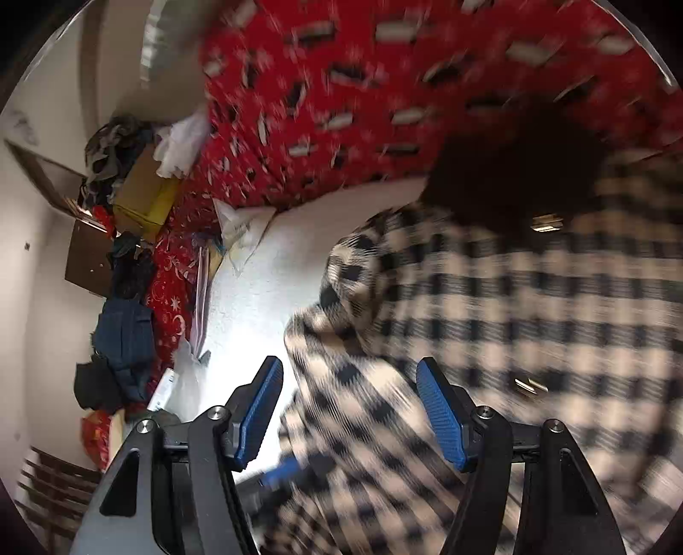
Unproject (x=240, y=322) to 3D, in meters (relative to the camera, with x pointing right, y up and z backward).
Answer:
(-0.178, -0.058, -0.441)

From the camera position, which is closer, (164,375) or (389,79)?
(389,79)

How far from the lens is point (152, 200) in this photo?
2.087 ft

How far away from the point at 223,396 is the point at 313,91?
1.561 feet

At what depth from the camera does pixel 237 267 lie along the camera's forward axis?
1.708 feet

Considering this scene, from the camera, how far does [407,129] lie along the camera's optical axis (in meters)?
0.24

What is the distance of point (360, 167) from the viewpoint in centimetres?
31.9

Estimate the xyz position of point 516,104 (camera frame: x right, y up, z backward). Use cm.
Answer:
(15.9, 16.8, -15.4)

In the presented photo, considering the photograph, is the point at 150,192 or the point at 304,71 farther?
the point at 150,192

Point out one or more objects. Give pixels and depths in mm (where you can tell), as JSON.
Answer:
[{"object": "hanging blue garment", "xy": [124, 337], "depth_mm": 565}, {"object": "cardboard box", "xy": [145, 200], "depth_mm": 620}, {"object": "mattress", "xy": [256, 299]}, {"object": "wooden chair", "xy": [51, 481]}]

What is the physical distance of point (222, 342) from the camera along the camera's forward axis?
473 mm

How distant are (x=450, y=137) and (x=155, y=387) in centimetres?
93.8

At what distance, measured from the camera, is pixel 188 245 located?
71.7 cm

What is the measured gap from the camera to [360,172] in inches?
12.85

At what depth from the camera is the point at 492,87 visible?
0.490 feet

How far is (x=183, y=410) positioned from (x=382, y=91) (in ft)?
2.50

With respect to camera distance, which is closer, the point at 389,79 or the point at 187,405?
the point at 389,79

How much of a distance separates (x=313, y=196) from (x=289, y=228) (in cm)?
7.0
